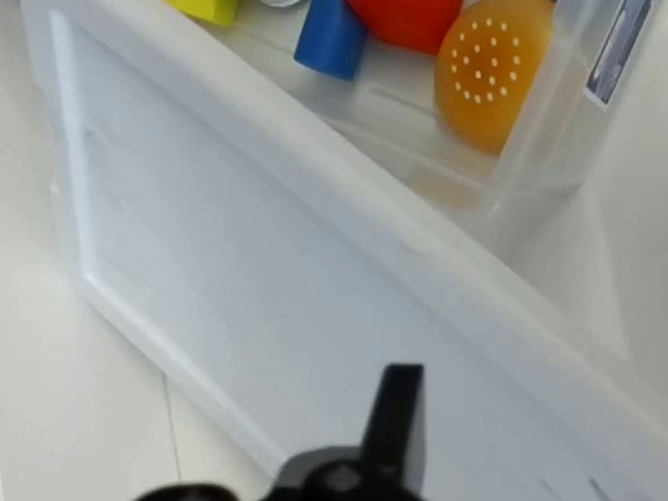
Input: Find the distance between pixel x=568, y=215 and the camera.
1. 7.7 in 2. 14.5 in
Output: 2. 14.5 in
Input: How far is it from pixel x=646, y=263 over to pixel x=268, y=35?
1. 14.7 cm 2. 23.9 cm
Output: 2. 23.9 cm
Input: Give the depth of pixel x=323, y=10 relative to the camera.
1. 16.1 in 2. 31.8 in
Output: 1. 16.1 in
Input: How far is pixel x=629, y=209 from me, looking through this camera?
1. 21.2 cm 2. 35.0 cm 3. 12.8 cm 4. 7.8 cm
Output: 2. 35.0 cm
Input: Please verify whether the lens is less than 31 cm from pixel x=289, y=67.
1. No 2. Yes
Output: 1. No
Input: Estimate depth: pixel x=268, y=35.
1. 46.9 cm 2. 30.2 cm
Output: 1. 46.9 cm
